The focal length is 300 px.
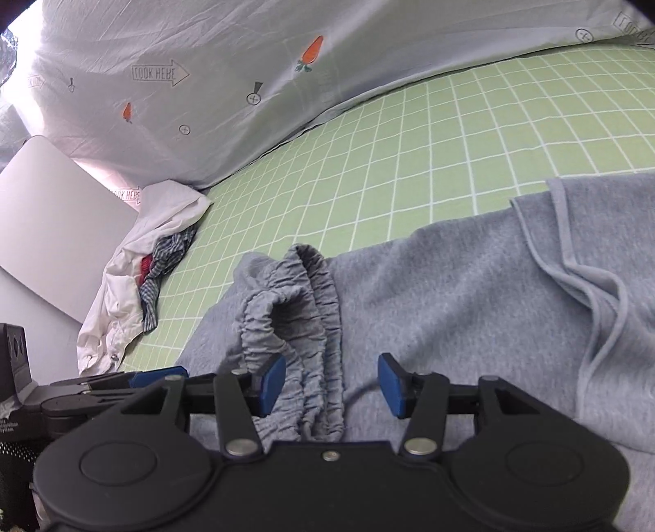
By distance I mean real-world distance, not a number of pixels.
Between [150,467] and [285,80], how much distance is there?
21.85 inches

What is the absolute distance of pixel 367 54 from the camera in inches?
15.18

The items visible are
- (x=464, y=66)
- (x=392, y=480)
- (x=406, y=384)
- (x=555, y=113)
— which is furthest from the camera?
(x=464, y=66)

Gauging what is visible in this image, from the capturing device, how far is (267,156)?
22.31 inches

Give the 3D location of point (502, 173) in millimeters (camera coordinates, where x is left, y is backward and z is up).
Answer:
(-145, -223, 95)

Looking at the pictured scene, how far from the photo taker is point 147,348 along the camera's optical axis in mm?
441

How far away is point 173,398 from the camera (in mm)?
75

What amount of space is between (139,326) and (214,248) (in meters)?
0.21

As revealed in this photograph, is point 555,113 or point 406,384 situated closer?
point 406,384

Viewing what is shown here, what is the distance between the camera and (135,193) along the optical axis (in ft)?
2.57

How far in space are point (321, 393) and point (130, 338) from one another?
47.4 centimetres

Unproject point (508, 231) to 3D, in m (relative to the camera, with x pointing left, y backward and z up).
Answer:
(-0.119, -0.183, 0.037)

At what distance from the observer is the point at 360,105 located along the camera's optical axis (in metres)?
0.46

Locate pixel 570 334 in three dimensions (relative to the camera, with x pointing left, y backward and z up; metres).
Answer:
(-0.131, -0.130, -0.028)

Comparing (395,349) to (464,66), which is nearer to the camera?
(395,349)

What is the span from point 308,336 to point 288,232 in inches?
7.52

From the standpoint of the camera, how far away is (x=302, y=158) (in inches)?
17.88

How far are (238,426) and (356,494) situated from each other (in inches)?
1.28

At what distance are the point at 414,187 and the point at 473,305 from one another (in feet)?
0.49

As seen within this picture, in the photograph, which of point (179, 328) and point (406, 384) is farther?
point (179, 328)

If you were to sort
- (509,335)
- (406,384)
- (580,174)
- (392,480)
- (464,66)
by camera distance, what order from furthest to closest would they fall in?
(464,66), (580,174), (509,335), (406,384), (392,480)

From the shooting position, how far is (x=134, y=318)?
465mm

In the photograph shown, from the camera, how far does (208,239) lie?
1.646 ft
